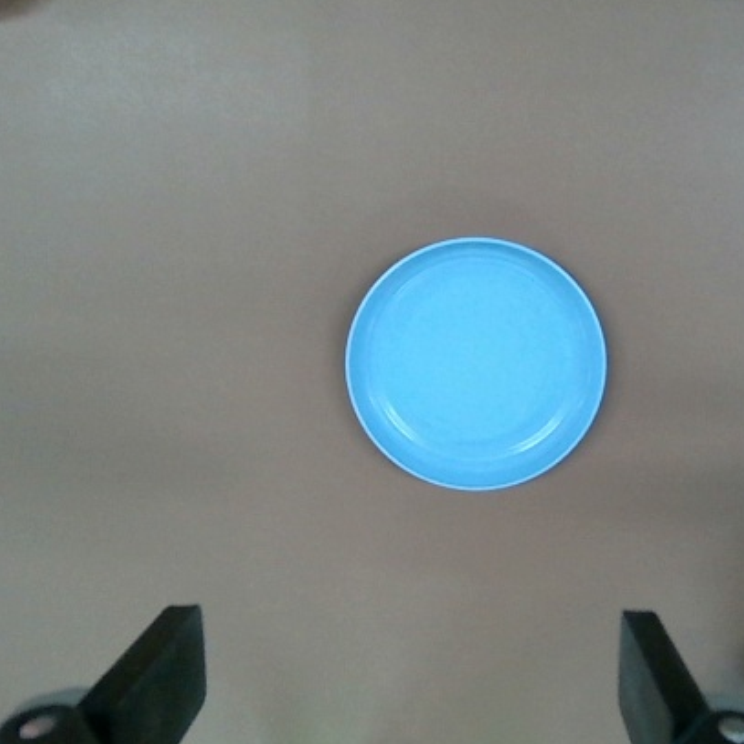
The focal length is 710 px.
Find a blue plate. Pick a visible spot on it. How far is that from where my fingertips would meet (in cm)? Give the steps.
Where the fingertips would meet: at (418, 627), depth ≈ 16.4 cm
Blue plate: at (478, 366), depth ≈ 56.3 cm
Forward = object depth - fingertip depth = 56.3 - 16.4 = 39.9 cm
Right of the fingertips ≈ 2.1 cm
Down from the fingertips ≈ -6.3 cm
Distance = √(forward² + right² + down²) = √(39.9² + 2.1² + (-6.3)²) = 40.4 cm
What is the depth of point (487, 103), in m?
0.519
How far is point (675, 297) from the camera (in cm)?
55.1
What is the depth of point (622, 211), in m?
0.536
